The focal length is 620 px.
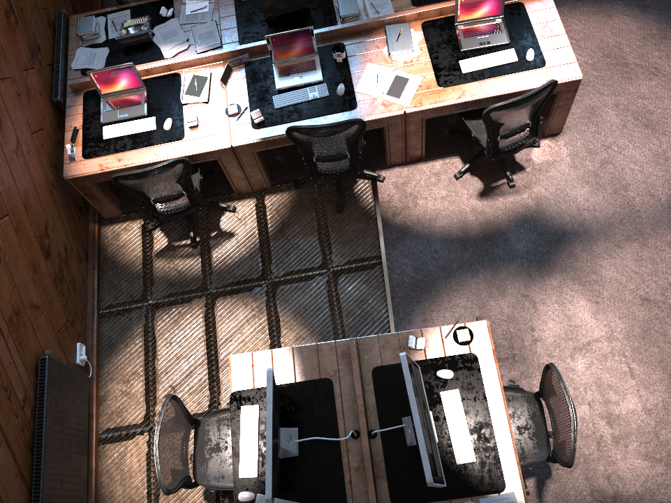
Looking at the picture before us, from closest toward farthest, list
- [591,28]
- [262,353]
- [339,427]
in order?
[339,427]
[262,353]
[591,28]

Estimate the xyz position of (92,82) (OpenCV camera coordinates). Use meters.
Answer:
(-1.97, -1.37, 5.03)

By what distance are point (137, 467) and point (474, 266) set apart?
3040 mm

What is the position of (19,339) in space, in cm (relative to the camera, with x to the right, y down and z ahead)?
(-210, 58, 409)

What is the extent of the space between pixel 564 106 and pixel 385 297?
212 cm

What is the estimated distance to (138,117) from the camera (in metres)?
5.05

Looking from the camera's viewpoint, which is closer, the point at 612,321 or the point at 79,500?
the point at 79,500

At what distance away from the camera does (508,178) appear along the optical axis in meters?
5.19

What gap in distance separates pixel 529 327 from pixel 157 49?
384 cm

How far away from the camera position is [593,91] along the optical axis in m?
5.50

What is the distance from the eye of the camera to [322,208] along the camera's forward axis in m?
5.37

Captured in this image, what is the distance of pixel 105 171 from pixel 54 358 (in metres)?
1.49

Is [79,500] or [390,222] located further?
[390,222]

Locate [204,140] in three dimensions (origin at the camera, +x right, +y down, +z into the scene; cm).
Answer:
(-104, -88, 489)

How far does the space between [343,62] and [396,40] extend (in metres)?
0.46

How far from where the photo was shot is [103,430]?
481cm

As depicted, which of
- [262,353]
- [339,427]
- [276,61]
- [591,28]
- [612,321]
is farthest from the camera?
[591,28]

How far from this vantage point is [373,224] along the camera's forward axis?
5.24 meters

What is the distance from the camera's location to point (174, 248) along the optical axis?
5375 millimetres

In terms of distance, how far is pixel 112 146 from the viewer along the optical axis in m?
4.96

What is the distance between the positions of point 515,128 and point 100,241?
3.64 meters

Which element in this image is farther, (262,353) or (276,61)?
(276,61)

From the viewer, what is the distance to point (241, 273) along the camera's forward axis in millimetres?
5210
